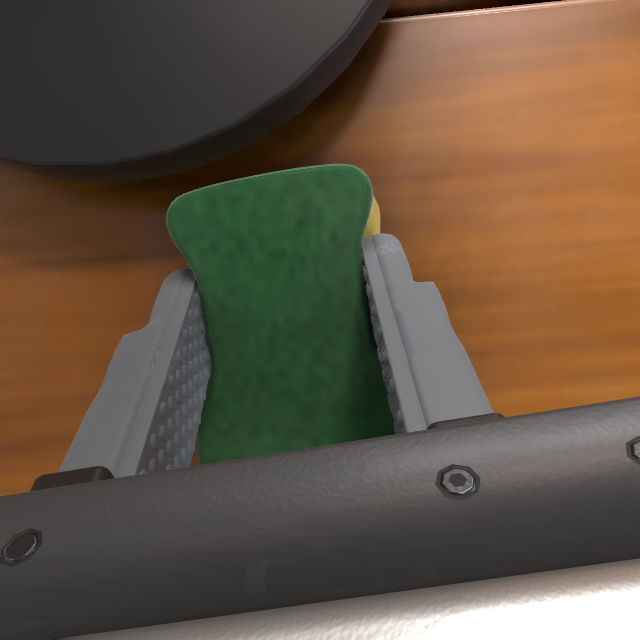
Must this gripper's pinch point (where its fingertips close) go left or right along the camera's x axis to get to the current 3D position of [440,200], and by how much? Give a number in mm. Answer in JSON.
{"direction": "right", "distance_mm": 47}

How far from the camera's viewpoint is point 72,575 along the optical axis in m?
0.058

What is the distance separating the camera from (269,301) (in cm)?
13.8

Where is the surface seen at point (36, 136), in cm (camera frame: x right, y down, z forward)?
(-7.6, -4.9, 14.3)

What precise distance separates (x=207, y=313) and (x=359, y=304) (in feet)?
0.128

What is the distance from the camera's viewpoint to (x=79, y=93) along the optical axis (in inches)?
5.61

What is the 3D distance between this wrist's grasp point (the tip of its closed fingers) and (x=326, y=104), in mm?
60

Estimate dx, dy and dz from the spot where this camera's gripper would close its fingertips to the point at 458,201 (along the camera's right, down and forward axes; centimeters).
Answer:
(5.2, -2.6, 1.4)

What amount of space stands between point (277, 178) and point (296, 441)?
6.8cm

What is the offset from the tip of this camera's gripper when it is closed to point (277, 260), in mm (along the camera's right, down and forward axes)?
(-1, -5, -14)

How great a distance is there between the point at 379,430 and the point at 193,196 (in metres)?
0.077

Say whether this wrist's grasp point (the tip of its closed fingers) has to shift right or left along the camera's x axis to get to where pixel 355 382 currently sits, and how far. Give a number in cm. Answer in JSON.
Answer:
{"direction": "right", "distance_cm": 1.9}

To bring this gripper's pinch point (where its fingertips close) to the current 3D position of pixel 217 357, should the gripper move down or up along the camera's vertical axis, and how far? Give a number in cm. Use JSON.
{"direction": "down", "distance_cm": 2.0}

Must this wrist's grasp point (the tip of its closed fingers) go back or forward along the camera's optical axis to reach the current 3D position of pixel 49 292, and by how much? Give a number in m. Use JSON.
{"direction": "forward", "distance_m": 0.022}

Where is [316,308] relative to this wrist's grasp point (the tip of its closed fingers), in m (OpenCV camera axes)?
(0.009, 0.008, -0.015)

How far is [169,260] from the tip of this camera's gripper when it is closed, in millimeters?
44

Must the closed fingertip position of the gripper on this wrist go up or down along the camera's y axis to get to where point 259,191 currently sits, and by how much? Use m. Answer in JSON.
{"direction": "up", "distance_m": 0.023}

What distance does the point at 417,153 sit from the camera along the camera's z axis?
16.6 centimetres

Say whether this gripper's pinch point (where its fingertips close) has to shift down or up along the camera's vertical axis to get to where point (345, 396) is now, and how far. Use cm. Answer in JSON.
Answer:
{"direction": "down", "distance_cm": 3.0}

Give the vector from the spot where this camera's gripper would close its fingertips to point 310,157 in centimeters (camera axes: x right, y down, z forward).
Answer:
(0.7, -4.1, 1.7)
